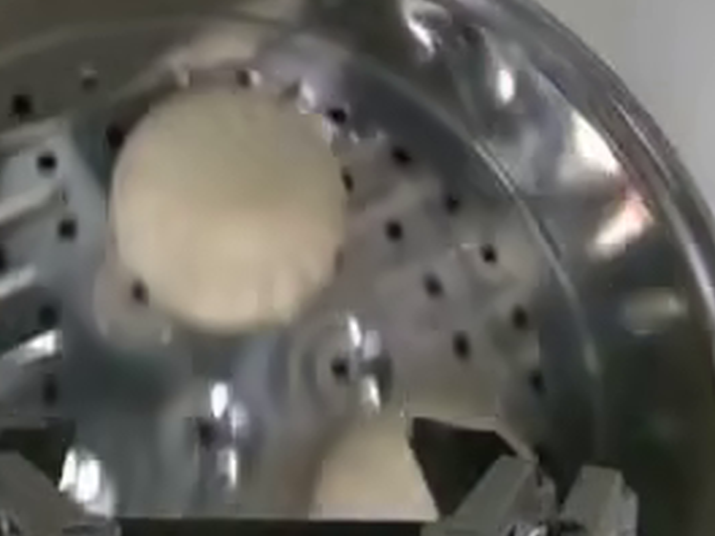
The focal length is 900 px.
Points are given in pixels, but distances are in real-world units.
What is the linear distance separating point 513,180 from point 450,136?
2.5 cm

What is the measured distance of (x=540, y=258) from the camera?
320 millimetres

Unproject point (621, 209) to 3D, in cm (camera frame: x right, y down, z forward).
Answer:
(7.6, -1.8, 28.3)

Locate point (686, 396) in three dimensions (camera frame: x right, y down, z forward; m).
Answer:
(0.092, 0.036, 0.278)

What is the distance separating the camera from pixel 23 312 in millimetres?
273

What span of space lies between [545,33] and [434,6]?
33 mm

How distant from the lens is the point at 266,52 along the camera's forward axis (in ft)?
1.002

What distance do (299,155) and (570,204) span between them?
90 mm

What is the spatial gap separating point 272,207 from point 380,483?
90mm

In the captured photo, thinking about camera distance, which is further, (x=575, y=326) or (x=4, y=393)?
(x=575, y=326)

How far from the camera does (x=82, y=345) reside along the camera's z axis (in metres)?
0.278

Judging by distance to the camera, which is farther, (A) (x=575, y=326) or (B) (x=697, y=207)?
(A) (x=575, y=326)

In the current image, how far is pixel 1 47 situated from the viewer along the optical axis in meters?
0.270

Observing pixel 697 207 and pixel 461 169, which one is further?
pixel 461 169

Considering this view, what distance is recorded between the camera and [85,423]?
0.904 ft

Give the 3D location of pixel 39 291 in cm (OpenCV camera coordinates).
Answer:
(-10.2, 0.8, 27.5)

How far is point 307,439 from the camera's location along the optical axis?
0.298m

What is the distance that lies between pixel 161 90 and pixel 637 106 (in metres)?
0.148

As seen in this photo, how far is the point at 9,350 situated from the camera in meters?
0.270

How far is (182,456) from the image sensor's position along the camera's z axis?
0.285m

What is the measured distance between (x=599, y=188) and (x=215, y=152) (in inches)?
4.59
